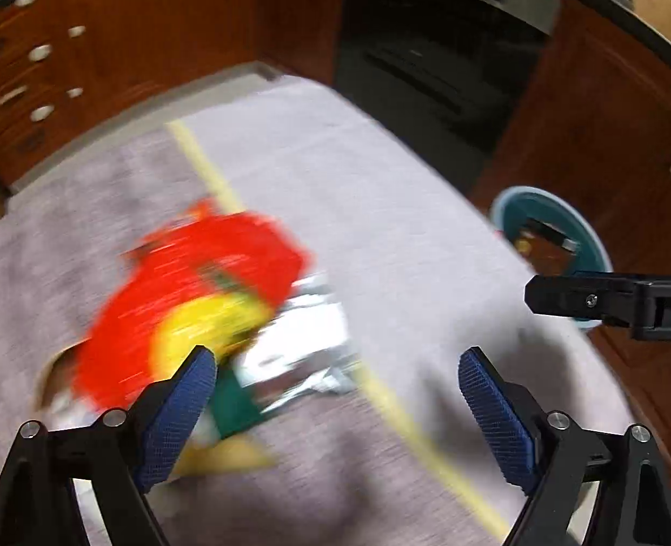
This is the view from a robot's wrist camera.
Need to know if the spot at (151, 288) is further from the camera than the spot at (472, 306). Write 1 for yes and 0 for no.
0

Which of these is closer to the viewer: the spot at (480, 449) or the spot at (360, 46)?
spot at (480, 449)

Distance of the spot at (412, 419) from the lens, in inches? Roughly is fine. Digits only.
8

